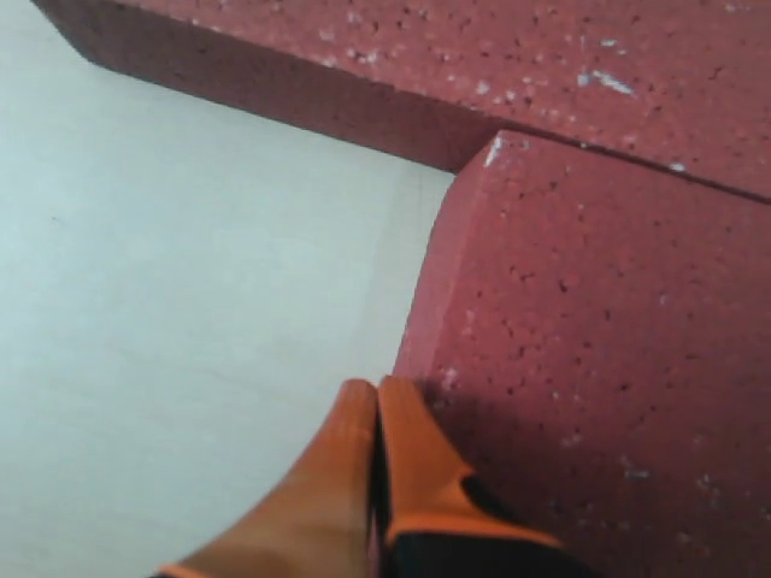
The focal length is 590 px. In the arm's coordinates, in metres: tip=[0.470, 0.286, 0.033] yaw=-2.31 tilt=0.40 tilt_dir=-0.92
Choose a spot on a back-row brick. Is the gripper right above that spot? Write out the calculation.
Back-row brick: pixel (483, 59)
Going straight down, the gripper lands at: (365, 381)
Offset right in the image ≈ 0.021 m
Offset up in the image ≈ 0.076 m
Image right, in the arm's axes = (cos(yaw), sin(yaw)) = (cos(-2.31), sin(-2.31)) = (-0.674, -0.739)
Image up, in the arm's axes = (-sin(yaw), cos(yaw)) = (0.739, -0.674)
Move = offset right × image right + offset up × image up = 0.021 × (-0.674, -0.739) + 0.076 × (0.739, -0.674) = (0.042, -0.067) m
Goal = tip + move = (0.470, 0.286) + (0.042, -0.067) = (0.512, 0.219) m
Length of the move = √(0.042² + (-0.067)²) = 0.079 m
Lined up (within 0.02 m)? 0.079 ≥ 0.02, so no
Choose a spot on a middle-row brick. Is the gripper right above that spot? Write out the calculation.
Middle-row brick: pixel (604, 361)
Going straight down, the gripper lands at: (365, 381)
Offset right in the image ≈ 0.047 m
Offset up in the image ≈ 0.013 m
Image right, in the arm's axes = (cos(yaw), sin(yaw)) = (cos(-2.31), sin(-2.31)) = (-0.674, -0.739)
Image up, in the arm's axes = (-sin(yaw), cos(yaw)) = (0.739, -0.674)
Move = offset right × image right + offset up × image up = 0.047 × (-0.674, -0.739) + 0.013 × (0.739, -0.674) = (-0.022, -0.043) m
Goal = tip + move = (0.470, 0.286) + (-0.022, -0.043) = (0.448, 0.243) m
Length of the move = √((-0.022)² + (-0.043)²) = 0.048 m
Lined up (within 0.02 m)? 0.048 ≥ 0.02, so no
